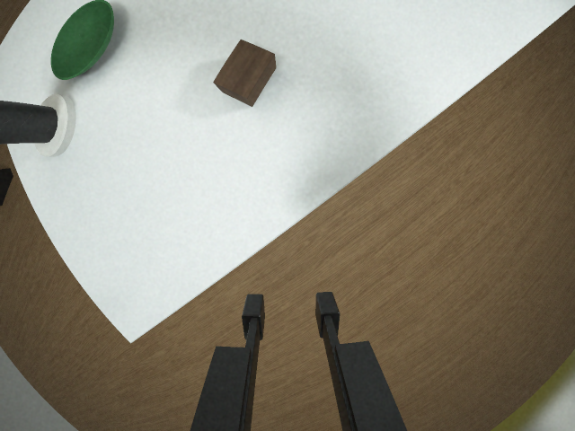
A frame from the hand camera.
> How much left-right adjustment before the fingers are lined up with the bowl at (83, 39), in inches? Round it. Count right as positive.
-11
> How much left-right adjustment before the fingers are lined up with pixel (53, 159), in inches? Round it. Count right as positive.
-13
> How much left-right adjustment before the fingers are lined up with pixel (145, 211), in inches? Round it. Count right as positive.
-7
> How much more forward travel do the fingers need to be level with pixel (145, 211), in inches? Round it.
6
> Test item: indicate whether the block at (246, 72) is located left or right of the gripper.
left
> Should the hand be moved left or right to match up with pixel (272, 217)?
left
